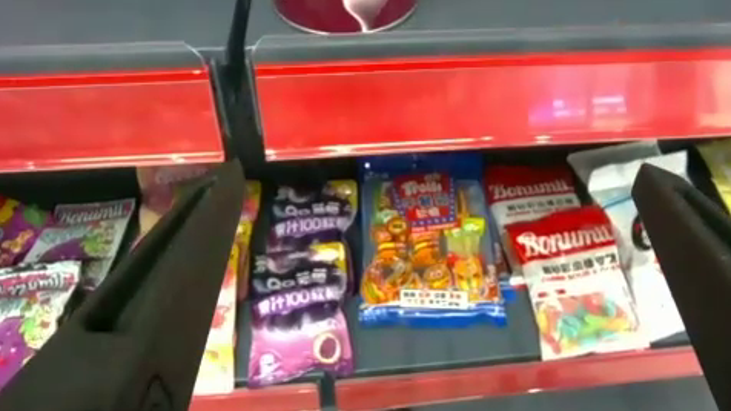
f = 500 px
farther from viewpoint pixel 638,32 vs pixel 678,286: Pixel 638,32.
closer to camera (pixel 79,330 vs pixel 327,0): Pixel 79,330.
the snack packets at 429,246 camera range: 23.2 inches.
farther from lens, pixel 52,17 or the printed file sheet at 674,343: No printed file sheet in this image.
